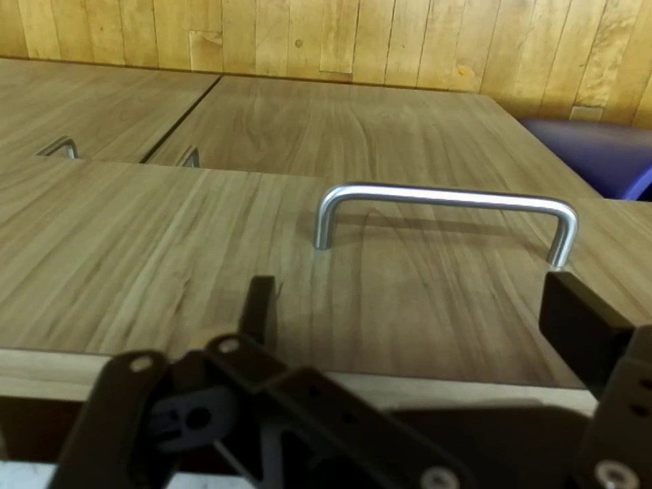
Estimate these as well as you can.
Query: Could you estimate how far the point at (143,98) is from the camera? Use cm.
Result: That's 63.5 centimetres.
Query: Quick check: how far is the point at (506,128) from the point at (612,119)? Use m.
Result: I get 0.399 metres.
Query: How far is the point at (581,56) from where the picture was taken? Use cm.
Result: Roughly 87.5 centimetres.
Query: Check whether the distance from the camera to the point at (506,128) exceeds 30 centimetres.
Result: Yep.
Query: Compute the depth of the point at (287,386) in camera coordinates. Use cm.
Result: Its depth is about 9.4 centimetres.
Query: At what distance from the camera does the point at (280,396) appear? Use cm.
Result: 9.1 centimetres or so.
